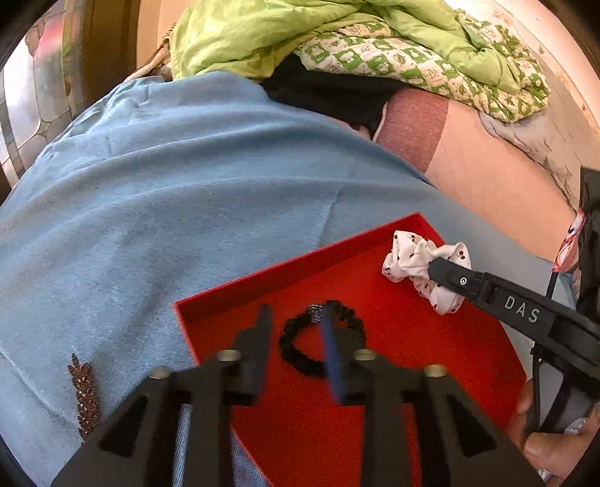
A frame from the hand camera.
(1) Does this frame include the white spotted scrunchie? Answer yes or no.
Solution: yes
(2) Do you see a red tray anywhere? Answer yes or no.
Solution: yes
